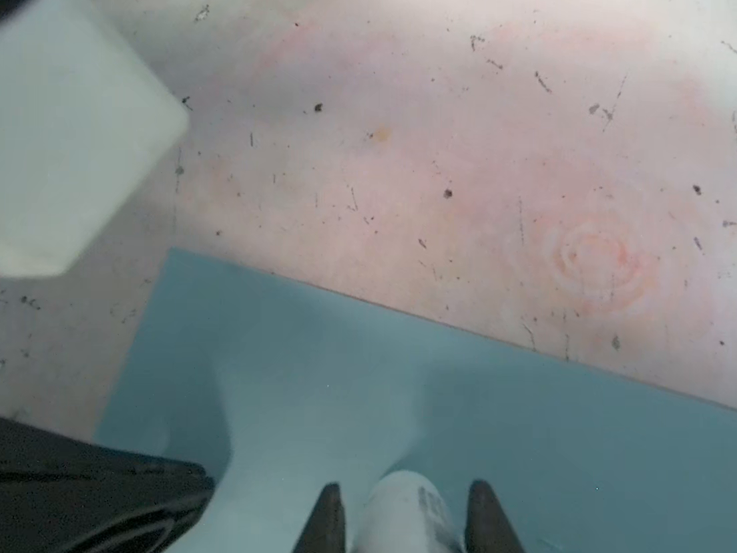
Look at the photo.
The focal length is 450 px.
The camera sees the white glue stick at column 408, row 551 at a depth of 3.0 in.
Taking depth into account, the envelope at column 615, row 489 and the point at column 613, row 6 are 6.9 in apart.
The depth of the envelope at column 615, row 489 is 5.5 in.
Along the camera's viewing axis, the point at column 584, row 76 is 6.8 in out.
